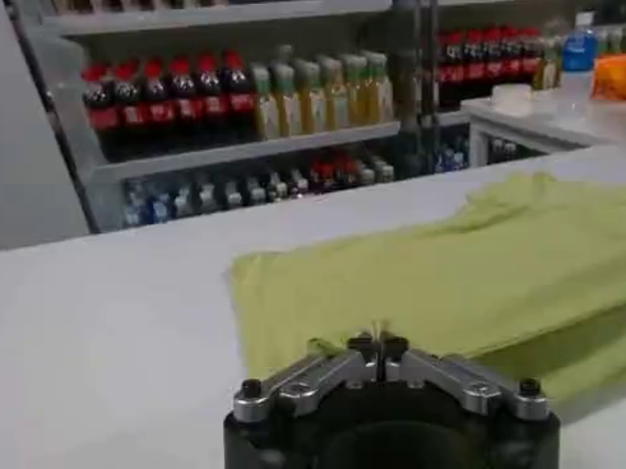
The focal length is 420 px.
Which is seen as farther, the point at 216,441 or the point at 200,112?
the point at 200,112

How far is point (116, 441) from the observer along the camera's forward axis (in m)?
0.258

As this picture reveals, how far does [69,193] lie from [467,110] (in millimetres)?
1092

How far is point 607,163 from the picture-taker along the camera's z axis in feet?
1.929

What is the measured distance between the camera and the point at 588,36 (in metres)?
0.835

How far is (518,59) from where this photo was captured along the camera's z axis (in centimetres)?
136.5

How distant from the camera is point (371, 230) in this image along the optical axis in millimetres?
476

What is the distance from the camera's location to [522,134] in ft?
3.220

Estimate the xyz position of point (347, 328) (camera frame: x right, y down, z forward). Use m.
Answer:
(0.027, 0.072, 0.320)

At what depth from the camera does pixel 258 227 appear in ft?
1.731

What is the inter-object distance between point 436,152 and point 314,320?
3.555 feet

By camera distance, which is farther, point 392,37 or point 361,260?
point 392,37

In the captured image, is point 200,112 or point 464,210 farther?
point 200,112

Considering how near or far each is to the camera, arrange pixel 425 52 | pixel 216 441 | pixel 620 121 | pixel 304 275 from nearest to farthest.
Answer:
pixel 216 441
pixel 304 275
pixel 620 121
pixel 425 52

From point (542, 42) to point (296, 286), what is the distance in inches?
57.46

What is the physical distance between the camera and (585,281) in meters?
0.308

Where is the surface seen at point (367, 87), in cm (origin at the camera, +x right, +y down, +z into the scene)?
(17.0, -45.1, 128.6)

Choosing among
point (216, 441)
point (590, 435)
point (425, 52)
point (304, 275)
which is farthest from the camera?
point (425, 52)

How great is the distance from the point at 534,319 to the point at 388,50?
3.930 feet

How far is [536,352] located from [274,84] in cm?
115.0

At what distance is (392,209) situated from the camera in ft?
1.719

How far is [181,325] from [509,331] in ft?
0.845

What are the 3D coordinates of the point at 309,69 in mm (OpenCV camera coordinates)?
(-9, -484, 1245)
